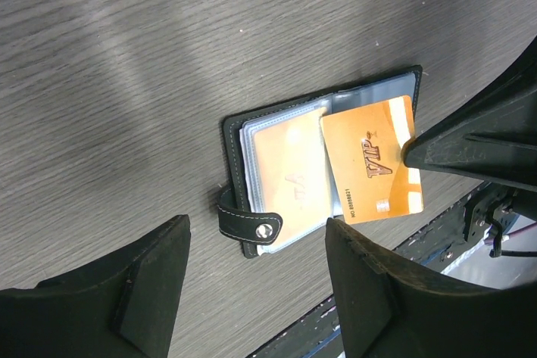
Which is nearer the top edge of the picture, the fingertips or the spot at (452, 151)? the spot at (452, 151)
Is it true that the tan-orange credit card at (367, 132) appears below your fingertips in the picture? nope
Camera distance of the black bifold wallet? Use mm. 185 mm
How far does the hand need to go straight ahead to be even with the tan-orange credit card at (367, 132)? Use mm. 73 mm
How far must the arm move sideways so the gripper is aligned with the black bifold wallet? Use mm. 4 mm to the left
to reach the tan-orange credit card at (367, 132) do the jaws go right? yep
